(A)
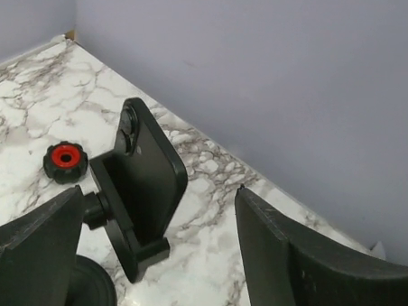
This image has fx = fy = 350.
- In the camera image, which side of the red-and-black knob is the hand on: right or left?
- right
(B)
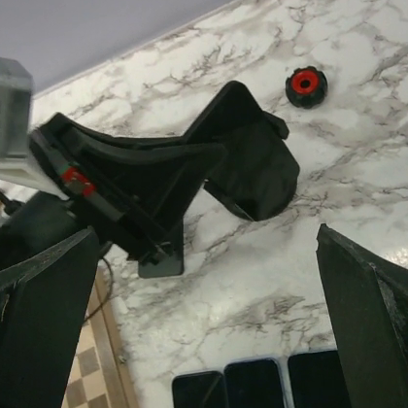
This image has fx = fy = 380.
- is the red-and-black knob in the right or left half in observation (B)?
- right
